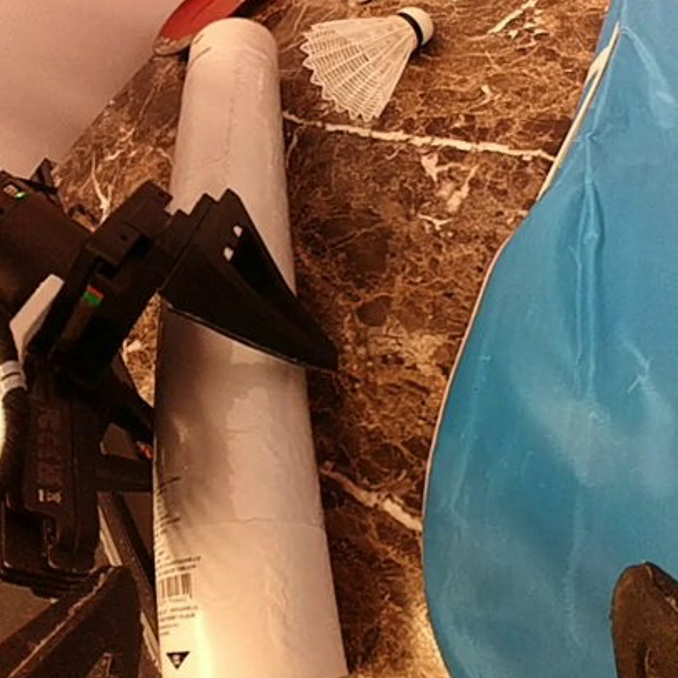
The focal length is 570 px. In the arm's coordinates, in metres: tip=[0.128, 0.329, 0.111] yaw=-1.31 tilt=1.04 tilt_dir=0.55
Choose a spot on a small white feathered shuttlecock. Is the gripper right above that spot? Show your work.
Small white feathered shuttlecock: at (358, 57)
Going straight down, the gripper lands at: (502, 604)
Offset right in the picture ≈ -0.040 m
Offset up in the picture ≈ 0.263 m
Picture right, in the arm's axes = (cos(yaw), sin(yaw)) = (cos(-1.31), sin(-1.31)) = (0.258, -0.966)
Picture up, in the arm's axes = (-sin(yaw), cos(yaw)) = (0.966, 0.258)
Move = offset right · picture right + offset up · picture up = -0.040 · (0.258, -0.966) + 0.263 · (0.966, 0.258) = (0.244, 0.106) m
Target = tip + move = (0.128, 0.329) + (0.244, 0.106) = (0.372, 0.435) m
Distance to move = √(0.244² + 0.106²) = 0.266 m
Lined up (within 0.02 m)? 0.266 ≥ 0.02, so no
